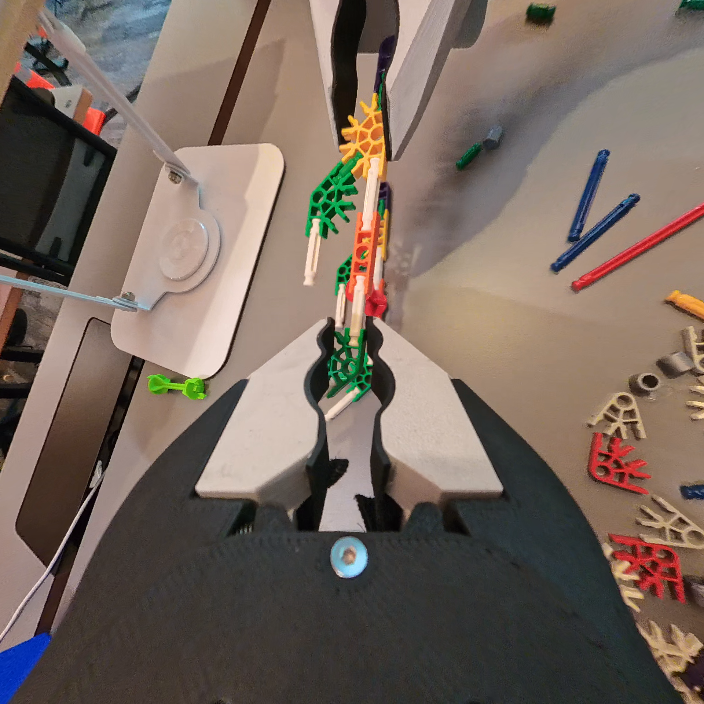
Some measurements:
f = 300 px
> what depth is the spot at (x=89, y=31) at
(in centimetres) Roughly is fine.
260
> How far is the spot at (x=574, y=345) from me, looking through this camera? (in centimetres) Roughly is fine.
17
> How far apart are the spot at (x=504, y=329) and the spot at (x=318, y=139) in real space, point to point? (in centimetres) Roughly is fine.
23
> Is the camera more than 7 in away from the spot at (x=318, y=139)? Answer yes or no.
yes
